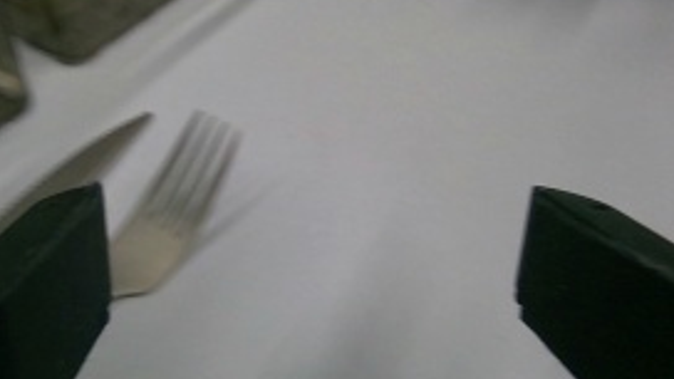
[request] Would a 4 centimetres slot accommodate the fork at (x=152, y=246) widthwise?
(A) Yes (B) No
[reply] A
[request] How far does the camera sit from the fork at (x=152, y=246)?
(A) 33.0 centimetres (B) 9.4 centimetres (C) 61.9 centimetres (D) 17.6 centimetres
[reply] D
